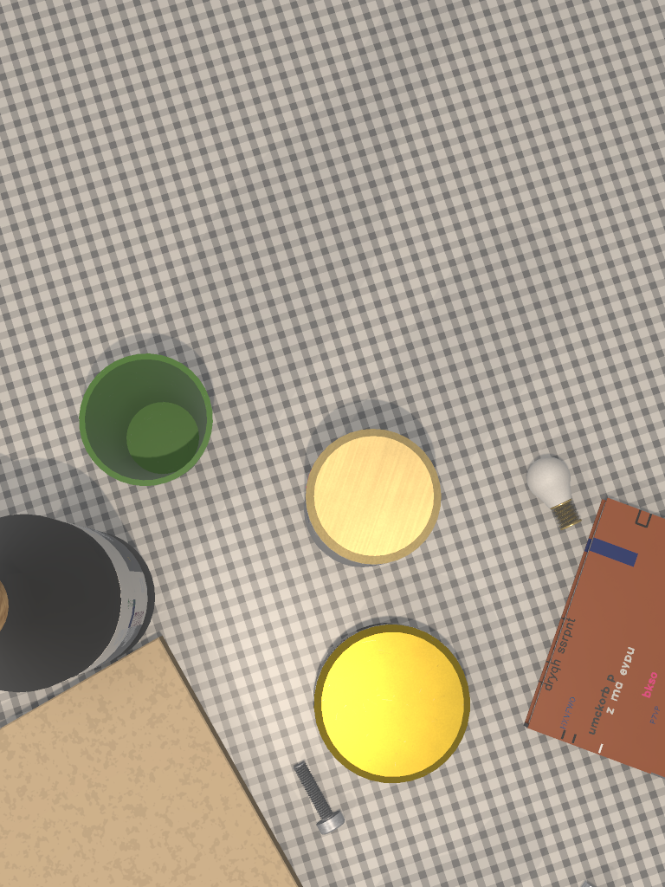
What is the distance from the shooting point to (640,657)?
75.4cm

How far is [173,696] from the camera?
0.735 m

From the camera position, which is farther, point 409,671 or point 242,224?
point 242,224

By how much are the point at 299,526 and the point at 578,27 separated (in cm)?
34.1

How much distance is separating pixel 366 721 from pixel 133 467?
18.8 centimetres

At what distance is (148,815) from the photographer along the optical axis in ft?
2.389

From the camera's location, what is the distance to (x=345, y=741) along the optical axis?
725 mm

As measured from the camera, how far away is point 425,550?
2.530 ft

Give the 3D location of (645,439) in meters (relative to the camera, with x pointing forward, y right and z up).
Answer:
(0.781, 0.181, 0.002)

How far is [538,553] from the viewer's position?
2.535 ft

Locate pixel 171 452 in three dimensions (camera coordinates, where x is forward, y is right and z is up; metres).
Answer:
(0.769, -0.092, -0.005)

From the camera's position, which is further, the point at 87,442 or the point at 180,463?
the point at 180,463

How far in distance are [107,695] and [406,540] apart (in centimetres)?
20.1

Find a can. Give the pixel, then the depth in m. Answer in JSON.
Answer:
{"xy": [371, 498], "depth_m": 0.651}

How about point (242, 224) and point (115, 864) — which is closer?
point (115, 864)

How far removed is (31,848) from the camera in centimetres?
72.5

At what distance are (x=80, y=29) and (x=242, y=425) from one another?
10.04 inches

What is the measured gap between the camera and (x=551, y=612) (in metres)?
0.770
